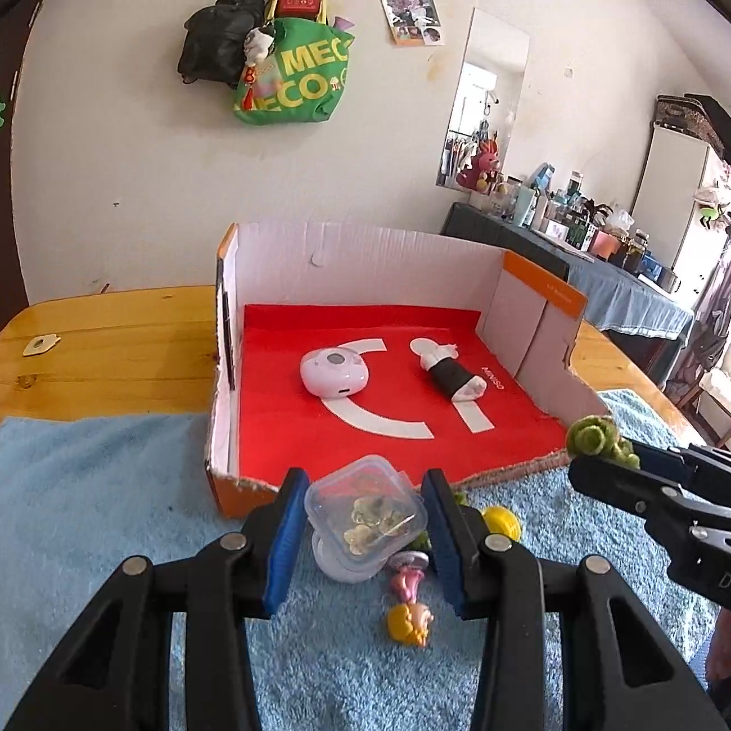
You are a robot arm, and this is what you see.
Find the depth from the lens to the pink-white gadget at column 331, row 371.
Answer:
25.6 centimetres
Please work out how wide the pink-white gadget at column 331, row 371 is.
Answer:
5.1 centimetres
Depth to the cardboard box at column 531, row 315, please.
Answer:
30.5 centimetres
